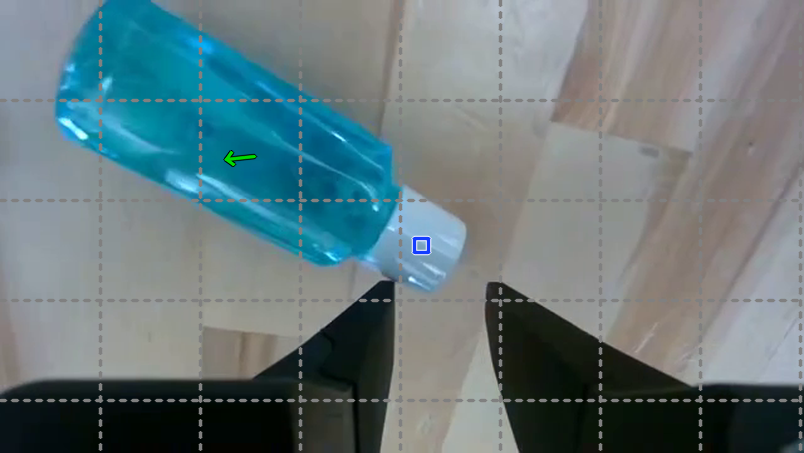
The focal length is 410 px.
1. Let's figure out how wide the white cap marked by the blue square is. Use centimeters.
1.9
